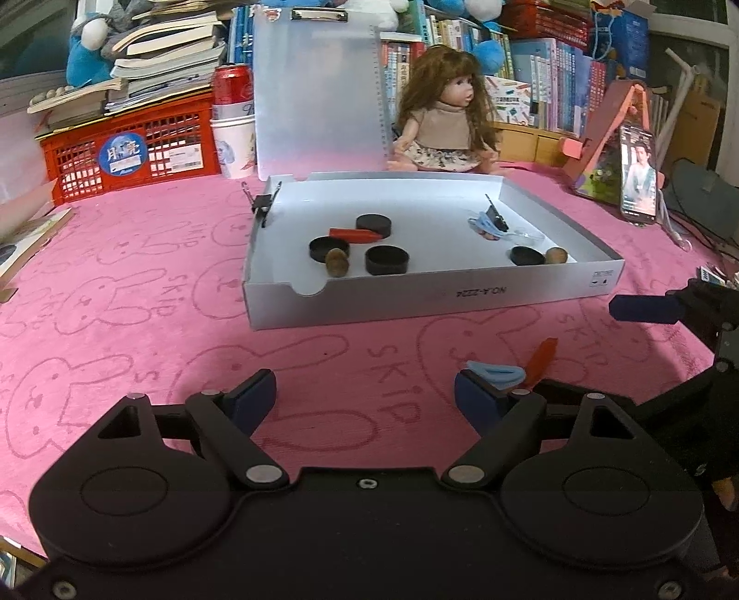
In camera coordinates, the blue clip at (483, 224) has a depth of 0.327 metres.
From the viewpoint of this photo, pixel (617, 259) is 0.244 metres away.
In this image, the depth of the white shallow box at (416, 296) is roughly 0.208 metres.
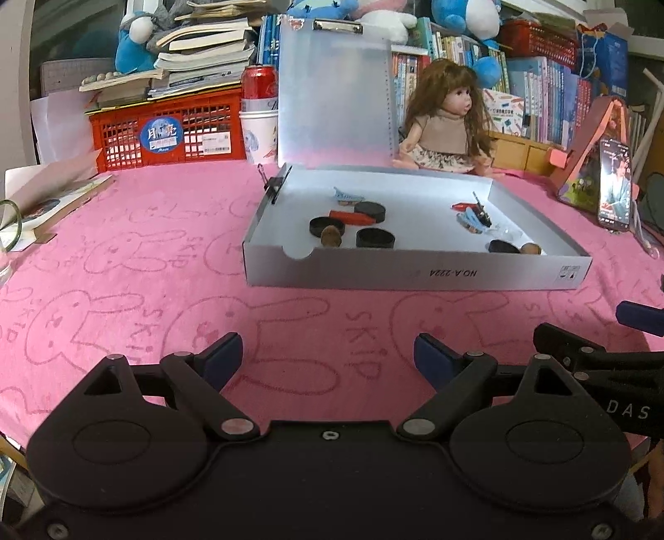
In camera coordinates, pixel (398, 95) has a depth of 0.541 metres.
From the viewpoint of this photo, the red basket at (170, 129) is 0.534 metres away.
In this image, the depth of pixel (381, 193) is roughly 0.385 metres.
